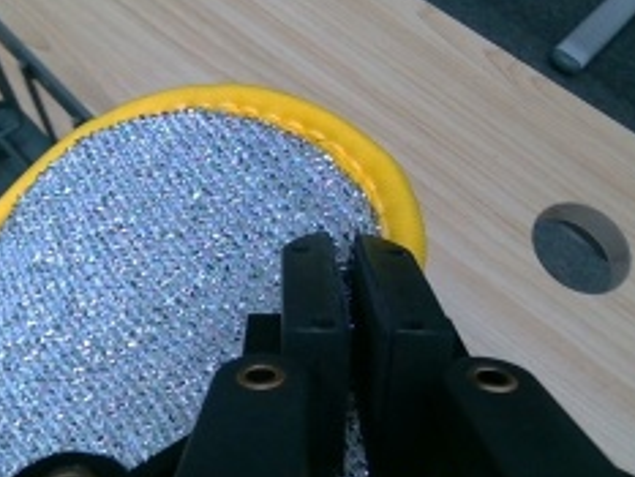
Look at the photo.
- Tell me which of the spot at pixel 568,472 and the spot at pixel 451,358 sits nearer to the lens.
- The spot at pixel 568,472
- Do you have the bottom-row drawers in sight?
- Nope
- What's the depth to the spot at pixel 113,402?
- About 11.3 centimetres
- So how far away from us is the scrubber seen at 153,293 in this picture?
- About 12.1 centimetres
